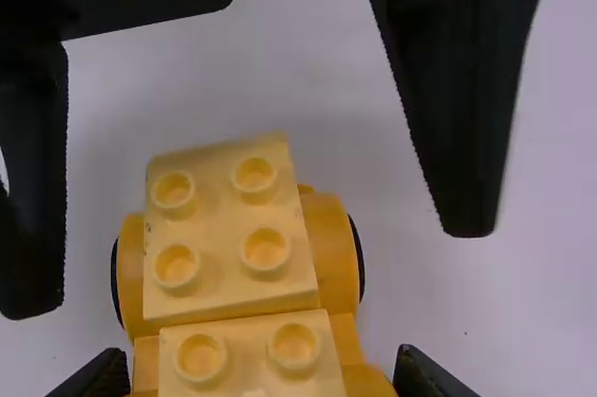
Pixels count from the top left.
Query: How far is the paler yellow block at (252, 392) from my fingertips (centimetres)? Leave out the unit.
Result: 2.4
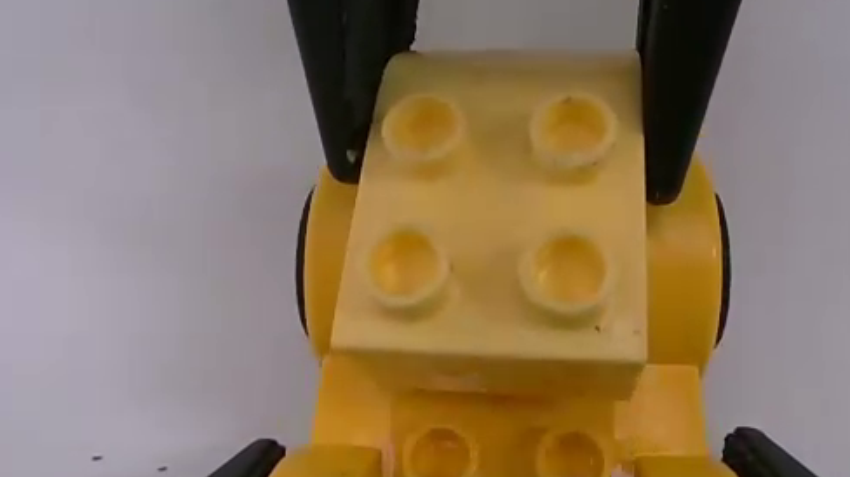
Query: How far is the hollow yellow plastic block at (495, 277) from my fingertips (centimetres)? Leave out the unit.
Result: 3.5
